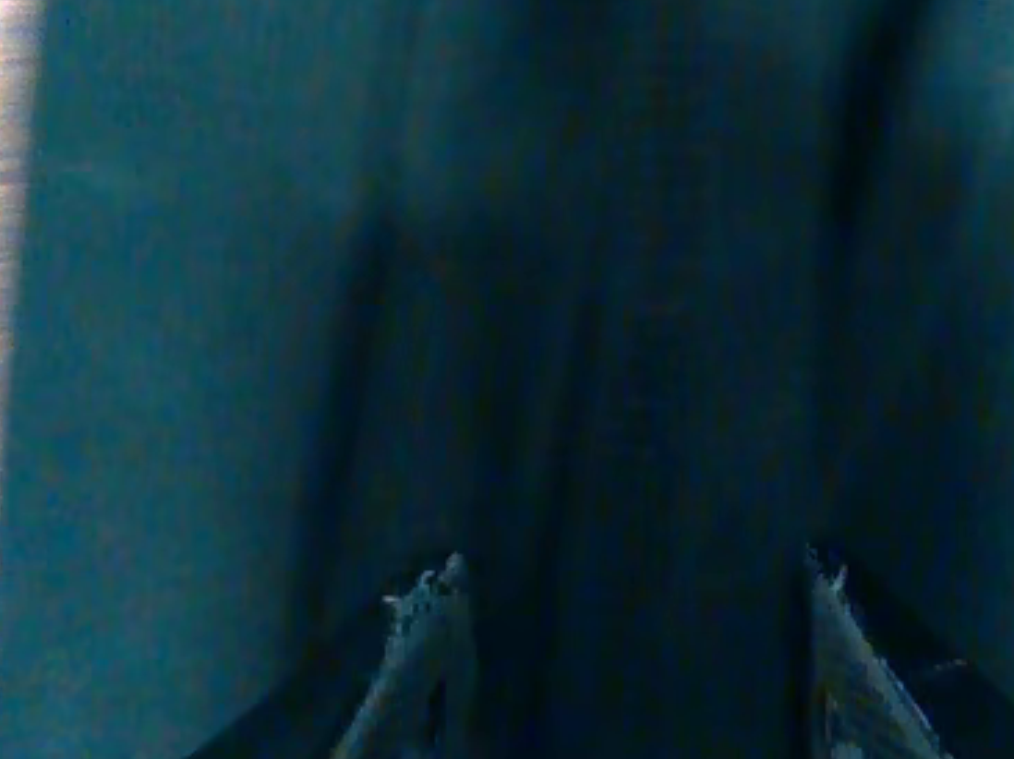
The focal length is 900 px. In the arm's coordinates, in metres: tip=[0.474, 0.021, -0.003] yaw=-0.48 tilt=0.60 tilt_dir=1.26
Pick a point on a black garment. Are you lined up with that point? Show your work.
Black garment: at (724, 164)
Where the gripper would land, going straight down: (632, 572)
Error right in the picture ≈ 0.011 m
Error up in the picture ≈ 0.048 m
Picture right, in the arm's axes = (cos(yaw), sin(yaw)) = (cos(-0.48), sin(-0.48)) = (0.887, -0.462)
Picture up, in the arm's axes = (-sin(yaw), cos(yaw)) = (0.462, 0.887)
Move = error right × picture right + error up × picture up = 0.011 × (0.887, -0.462) + 0.048 × (0.462, 0.887) = (0.032, 0.037) m
Target = tip + move = (0.474, 0.021) + (0.032, 0.037) = (0.506, 0.058) m
Length of the move = √(0.032² + 0.037²) = 0.049 m
Lined up (within 0.02 m)? 0.049 ≥ 0.02, so no
